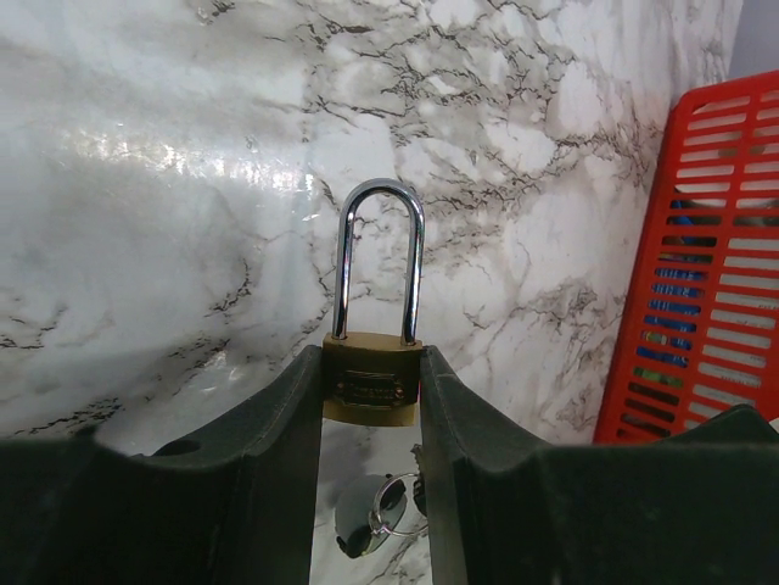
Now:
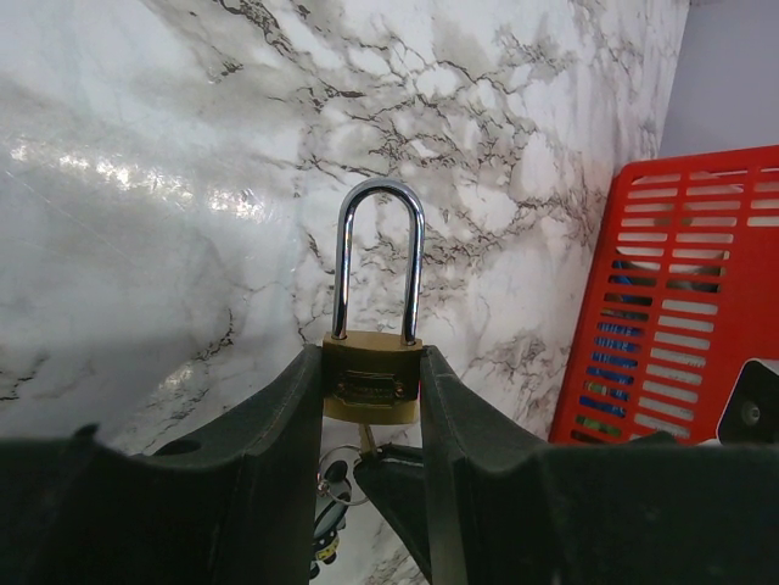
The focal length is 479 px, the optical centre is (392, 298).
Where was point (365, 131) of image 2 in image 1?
[376, 68]
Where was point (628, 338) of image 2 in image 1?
[690, 282]
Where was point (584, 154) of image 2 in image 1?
[634, 84]
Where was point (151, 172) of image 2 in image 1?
[149, 121]
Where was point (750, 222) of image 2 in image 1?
out of view
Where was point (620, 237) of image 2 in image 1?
[679, 173]
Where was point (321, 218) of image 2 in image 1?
[334, 164]
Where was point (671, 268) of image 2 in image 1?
[739, 203]
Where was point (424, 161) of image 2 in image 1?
[444, 99]
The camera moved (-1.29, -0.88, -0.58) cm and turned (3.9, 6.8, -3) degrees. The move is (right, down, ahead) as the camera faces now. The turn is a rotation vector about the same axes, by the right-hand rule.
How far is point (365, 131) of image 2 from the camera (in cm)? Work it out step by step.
In image 1: (376, 68)
Lens distortion: small
Corrected for the turn = (376, 68) rotated by (-3.9, -6.8, 3) degrees = (331, 103)
Shift in x = 331 - 365 = -34 px
Pixels from centre = 331 - 392 = -61 px
Depth = (focal length * move right - pixels from centre * move ahead) / shift = (479 * (-1.29) - (-61) * (-0.58)) / (-34) = (-617.91 - 35.38) / (-34) = -653.29 / (-34) = 19.2 cm
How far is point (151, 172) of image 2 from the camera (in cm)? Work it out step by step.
In image 1: (149, 121)
Lens distortion: small
Corrected for the turn = (149, 121) rotated by (-3.9, -6.8, 3) degrees = (89, 132)
Shift in x = 89 - 151 = -62 px
Pixels from centre = 89 - 392 = -303 px
Depth = (focal length * move right - pixels from centre * move ahead) / shift = (479 * (-1.29) - (-303) * (-0.58)) / (-62) = (-617.91 - 175.74) / (-62) = -793.65 / (-62) = 12.8 cm
